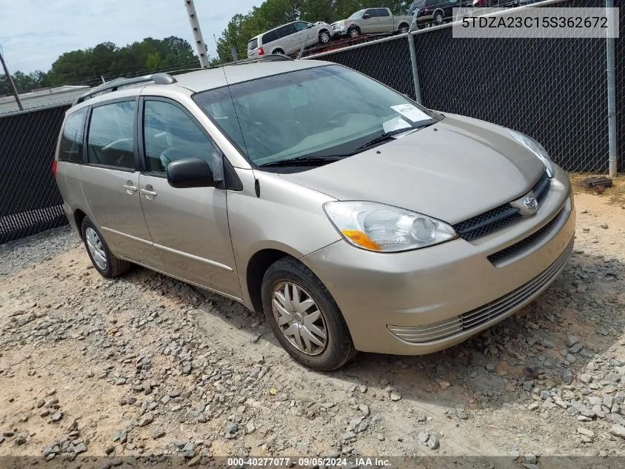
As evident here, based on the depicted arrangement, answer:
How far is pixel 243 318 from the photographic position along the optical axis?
4219 mm

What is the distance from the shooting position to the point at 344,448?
2.70 metres

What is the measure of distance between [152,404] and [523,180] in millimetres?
2681

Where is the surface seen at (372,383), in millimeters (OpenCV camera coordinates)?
(358, 884, 3135)

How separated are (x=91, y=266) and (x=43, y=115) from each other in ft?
12.4

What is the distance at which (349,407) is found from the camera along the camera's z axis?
2982 millimetres

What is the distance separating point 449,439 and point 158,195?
104 inches

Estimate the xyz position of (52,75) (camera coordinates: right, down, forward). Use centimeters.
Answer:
(-3384, -2069, 6865)

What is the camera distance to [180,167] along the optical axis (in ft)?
10.9

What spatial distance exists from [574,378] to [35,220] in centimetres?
854

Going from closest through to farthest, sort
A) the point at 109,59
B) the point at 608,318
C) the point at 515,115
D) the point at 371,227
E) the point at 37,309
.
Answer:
the point at 371,227 → the point at 608,318 → the point at 37,309 → the point at 515,115 → the point at 109,59

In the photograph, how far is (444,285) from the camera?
8.72 feet

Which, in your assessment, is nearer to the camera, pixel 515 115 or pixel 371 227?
pixel 371 227

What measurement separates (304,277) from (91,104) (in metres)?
3.32

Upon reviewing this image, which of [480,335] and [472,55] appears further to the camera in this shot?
[472,55]

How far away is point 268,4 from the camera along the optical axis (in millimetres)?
63379

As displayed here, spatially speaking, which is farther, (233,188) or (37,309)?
(37,309)

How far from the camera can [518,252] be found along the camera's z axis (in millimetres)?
2878

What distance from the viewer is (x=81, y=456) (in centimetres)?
309

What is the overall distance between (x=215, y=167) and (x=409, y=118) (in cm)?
149

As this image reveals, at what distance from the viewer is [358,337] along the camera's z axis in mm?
2922

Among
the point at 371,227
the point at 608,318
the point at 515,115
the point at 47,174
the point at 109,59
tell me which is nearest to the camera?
the point at 371,227

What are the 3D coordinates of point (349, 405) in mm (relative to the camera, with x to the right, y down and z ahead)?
(208, 972, 3000)
